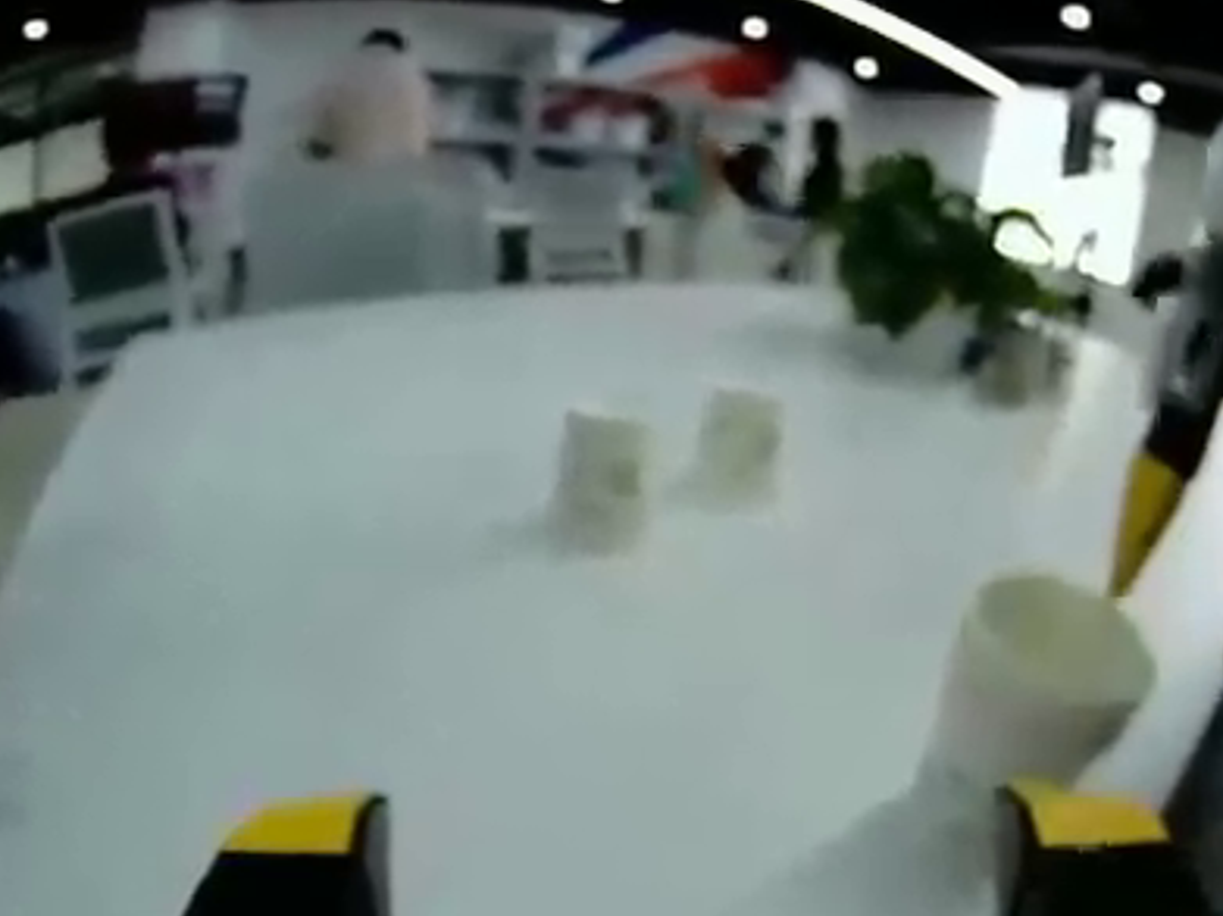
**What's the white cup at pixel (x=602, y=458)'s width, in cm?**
5.5 cm.

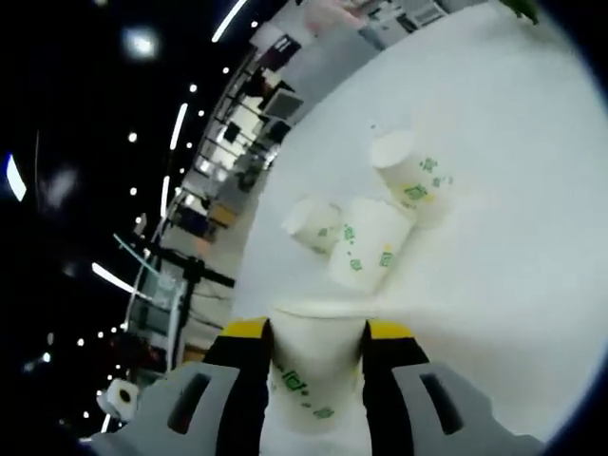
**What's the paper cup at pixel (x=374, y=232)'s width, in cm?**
5.3 cm.

